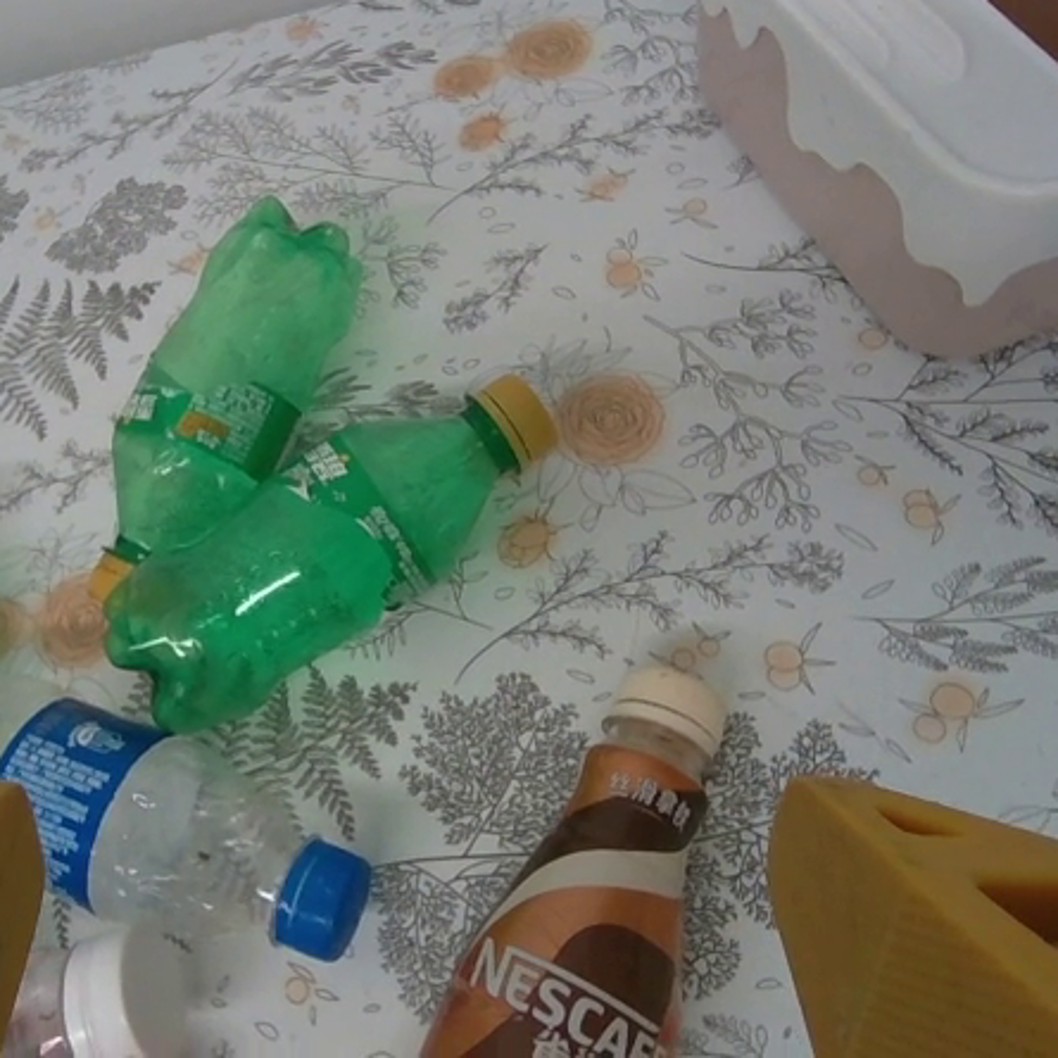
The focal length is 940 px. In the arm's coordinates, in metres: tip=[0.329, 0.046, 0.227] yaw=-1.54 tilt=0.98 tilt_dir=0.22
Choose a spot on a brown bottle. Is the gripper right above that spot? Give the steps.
Brown bottle: pixel (569, 968)
Going straight down, the gripper lands at: (575, 921)
Error right in the image: about -0.002 m
Error up in the image: about -0.010 m
Image right, in the arm's axes = (cos(yaw), sin(yaw)) = (cos(-1.54), sin(-1.54)) = (0.031, -1.000)
Image up, in the arm's axes = (-sin(yaw), cos(yaw)) = (1.000, 0.031)
Move = error right * image right + error up * image up = -0.002 * (0.031, -1.000) + (-0.010) * (1.000, 0.031) = (-0.010, 0.002) m
Target = tip + move = (0.329, 0.046) + (-0.010, 0.002) = (0.319, 0.048) m
Length of the move = sqrt((-0.010)^2 + 0.002^2) = 0.010 m
Lined up (within 0.02 m)? 0.010 < 0.02, so yes
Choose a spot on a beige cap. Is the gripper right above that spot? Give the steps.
Beige cap: pixel (659, 695)
Going straight down, the gripper lands at: (575, 921)
Error right in the image: about 0.027 m
Error up in the image: about 0.060 m
Image right, in the arm's axes = (cos(yaw), sin(yaw)) = (cos(-1.54), sin(-1.54)) = (0.031, -1.000)
Image up, in the arm's axes = (-sin(yaw), cos(yaw)) = (1.000, 0.031)
Move = error right * image right + error up * image up = 0.027 * (0.031, -1.000) + 0.060 * (1.000, 0.031) = (0.061, -0.025) m
Target = tip + move = (0.329, 0.046) + (0.061, -0.025) = (0.390, 0.021) m
Length of the move = sqrt(0.061^2 + (-0.025)^2) = 0.066 m
Lined up (within 0.02 m)? 0.066 >= 0.02, so no
